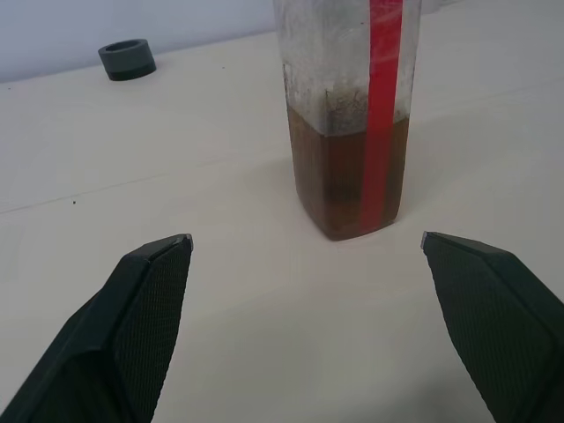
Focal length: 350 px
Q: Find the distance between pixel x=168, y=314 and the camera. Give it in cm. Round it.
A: Around 8 centimeters.
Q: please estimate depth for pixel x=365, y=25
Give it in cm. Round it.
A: Around 12 centimeters.
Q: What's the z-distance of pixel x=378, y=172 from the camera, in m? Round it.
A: Around 0.16 meters.
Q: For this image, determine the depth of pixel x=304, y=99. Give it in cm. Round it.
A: Around 15 centimeters.
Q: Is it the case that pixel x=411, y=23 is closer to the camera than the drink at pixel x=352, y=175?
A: Yes.
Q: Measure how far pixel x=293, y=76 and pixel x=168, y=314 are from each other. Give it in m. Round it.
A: Around 0.12 meters.
